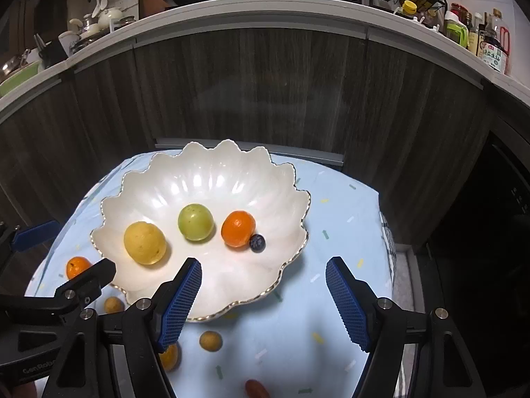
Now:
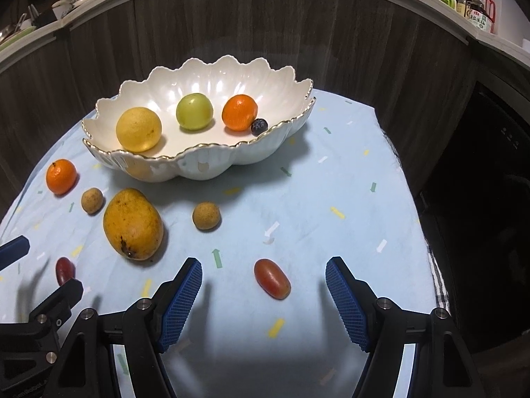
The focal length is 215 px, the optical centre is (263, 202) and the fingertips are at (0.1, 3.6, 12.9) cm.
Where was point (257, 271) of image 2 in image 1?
[247, 388]
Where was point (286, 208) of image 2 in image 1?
[274, 335]
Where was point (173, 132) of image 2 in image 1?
[177, 239]
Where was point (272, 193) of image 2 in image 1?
[264, 321]
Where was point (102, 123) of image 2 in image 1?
[109, 228]
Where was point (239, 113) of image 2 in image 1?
[237, 233]
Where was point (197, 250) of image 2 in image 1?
[203, 365]
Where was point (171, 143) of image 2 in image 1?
[176, 254]
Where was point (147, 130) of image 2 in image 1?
[153, 252]
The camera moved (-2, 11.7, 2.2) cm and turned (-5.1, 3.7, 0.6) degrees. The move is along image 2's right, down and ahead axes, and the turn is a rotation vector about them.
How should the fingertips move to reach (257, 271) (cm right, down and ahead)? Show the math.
Same point in image 1: (247, 388)
Lens distortion: too large to triangulate
Estimated depth ≈ 14.0 cm
Right of the camera ≈ -0.4 cm
Down from the camera ≈ 4.7 cm
Offset = (right, down, depth) - fingertips = (-0.4, 4.7, 14.0) - (0.1, 3.6, 12.9) = (-0.5, 1.1, 1.1) cm
Between the fingers? maybe
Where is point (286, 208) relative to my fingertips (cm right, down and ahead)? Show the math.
Same point in image 1: (274, 335)
Lens distortion: too large to triangulate
Estimated depth ≈ 18.6 cm
Right of the camera = (x - centre x) * depth / focal length = (286 - 263) * 18.6 / 215 = 2.0 cm
Down from the camera = (y - centre y) * depth / focal length = (208 - 202) * 18.6 / 215 = 0.5 cm
Offset = (right, down, depth) - fingertips = (2.0, 0.5, 18.6) - (0.1, 3.6, 12.9) = (1.9, -3.1, 5.7) cm
Between the fingers? no
